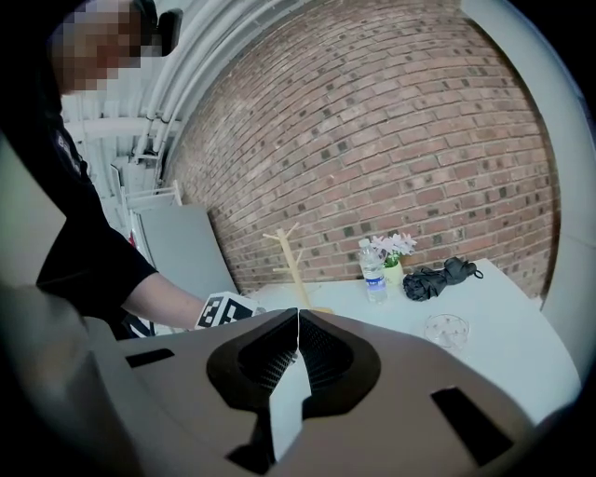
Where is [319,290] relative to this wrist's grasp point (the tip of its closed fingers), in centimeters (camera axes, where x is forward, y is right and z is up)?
(56.2, 10.9, -18.8)

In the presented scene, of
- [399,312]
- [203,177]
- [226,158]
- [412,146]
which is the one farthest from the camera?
[203,177]

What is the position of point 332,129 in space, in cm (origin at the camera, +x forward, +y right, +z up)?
(50.6, 14.6, 48.5)

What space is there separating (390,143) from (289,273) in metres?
0.830

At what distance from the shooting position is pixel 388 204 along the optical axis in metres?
0.497

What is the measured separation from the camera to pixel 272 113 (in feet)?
1.976

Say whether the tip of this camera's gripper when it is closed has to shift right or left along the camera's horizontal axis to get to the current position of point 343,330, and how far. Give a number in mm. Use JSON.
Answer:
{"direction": "right", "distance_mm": 34}

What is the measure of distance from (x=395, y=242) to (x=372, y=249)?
0.404 feet

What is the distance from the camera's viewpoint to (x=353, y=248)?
619 millimetres

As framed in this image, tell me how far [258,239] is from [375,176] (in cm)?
74.7

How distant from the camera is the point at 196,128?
0.959 m

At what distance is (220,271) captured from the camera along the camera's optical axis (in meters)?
1.030

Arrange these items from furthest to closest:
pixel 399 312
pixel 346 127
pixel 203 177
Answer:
1. pixel 203 177
2. pixel 346 127
3. pixel 399 312

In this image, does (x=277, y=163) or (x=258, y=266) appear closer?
(x=277, y=163)

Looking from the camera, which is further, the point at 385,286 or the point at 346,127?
the point at 346,127

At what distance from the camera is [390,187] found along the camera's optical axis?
476 millimetres

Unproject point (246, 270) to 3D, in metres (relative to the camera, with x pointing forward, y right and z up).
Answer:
(1.076, -0.422, -0.235)

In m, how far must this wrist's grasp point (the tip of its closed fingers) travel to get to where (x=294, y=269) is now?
0.313

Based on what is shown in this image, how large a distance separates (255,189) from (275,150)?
25.5 cm

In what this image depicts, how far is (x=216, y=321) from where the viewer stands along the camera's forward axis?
161 mm

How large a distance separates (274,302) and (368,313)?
464 millimetres

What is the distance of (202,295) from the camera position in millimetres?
860

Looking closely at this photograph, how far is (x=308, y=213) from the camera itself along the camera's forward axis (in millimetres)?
679

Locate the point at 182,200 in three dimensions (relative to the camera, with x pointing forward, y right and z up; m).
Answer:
(1.392, -1.408, 0.493)

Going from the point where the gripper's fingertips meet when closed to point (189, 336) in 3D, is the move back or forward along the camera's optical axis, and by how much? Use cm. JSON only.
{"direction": "back", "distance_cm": 5.5}

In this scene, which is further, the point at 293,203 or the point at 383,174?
the point at 293,203

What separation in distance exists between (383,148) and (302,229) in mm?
515
